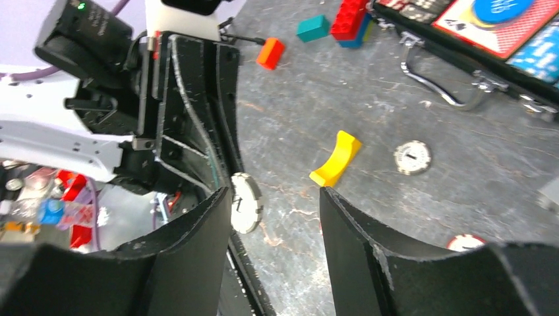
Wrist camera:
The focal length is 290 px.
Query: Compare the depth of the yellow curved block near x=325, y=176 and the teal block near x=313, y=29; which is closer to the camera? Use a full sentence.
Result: Of the yellow curved block near x=325, y=176 and the teal block near x=313, y=29, the lower depth value goes to the yellow curved block.
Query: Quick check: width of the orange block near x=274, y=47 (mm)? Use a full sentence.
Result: For the orange block near x=274, y=47, the width is 39 mm.
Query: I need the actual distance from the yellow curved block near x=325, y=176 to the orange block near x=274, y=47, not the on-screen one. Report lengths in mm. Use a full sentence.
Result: The distance from the yellow curved block near x=325, y=176 to the orange block near x=274, y=47 is 275 mm.
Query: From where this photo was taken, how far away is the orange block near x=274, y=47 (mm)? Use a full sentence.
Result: Along the camera's viewing axis, the orange block near x=274, y=47 is 518 mm out.
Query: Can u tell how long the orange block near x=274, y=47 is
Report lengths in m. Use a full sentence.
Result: The physical length of the orange block near x=274, y=47 comes to roughly 0.057 m.
